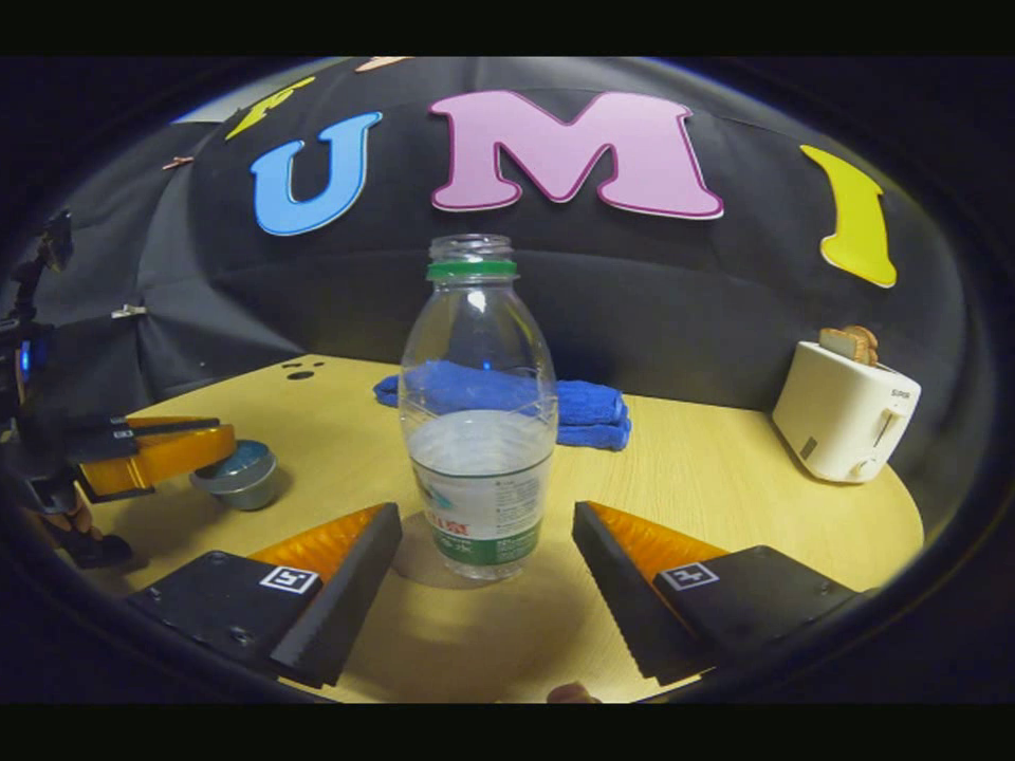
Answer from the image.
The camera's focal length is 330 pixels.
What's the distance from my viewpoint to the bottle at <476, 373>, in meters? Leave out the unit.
0.121
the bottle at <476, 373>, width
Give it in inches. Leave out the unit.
2.5
